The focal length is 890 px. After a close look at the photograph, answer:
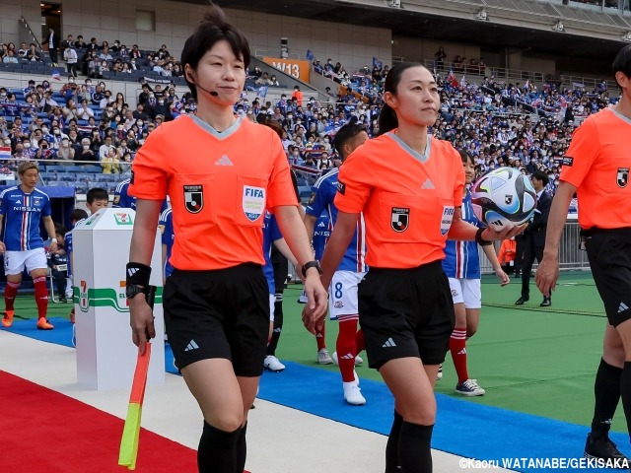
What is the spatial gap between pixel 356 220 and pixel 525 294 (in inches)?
403

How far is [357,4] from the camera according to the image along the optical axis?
3775cm

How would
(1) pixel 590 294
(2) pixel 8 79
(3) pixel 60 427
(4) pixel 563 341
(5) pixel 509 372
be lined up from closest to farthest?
(3) pixel 60 427, (5) pixel 509 372, (4) pixel 563 341, (1) pixel 590 294, (2) pixel 8 79

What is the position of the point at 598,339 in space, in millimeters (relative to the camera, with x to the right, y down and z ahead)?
(3097, 1126, 9688)

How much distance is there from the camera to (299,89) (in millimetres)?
33844

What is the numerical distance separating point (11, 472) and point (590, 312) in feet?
31.2

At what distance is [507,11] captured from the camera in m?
42.0

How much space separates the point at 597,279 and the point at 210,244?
2.01 m

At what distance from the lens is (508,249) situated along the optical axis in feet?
65.0

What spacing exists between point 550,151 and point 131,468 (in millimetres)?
32775

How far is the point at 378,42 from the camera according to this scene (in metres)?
42.2

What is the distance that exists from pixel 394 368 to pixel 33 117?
2057cm

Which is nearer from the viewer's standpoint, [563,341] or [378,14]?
[563,341]

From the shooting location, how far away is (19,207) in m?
11.3

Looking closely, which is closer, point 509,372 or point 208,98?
point 208,98

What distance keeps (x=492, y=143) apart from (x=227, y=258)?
31.1 metres

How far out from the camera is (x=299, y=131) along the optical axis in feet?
86.3

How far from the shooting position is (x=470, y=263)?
6.81 metres

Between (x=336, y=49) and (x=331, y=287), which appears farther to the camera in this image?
(x=336, y=49)

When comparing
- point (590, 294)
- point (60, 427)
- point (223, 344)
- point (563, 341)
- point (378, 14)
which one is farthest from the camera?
point (378, 14)

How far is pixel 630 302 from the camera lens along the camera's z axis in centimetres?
414

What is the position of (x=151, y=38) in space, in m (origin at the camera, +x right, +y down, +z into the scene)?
(-6.58, -7.92, 35.53)

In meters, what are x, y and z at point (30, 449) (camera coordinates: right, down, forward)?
(-1.66, 1.24, 5.16)
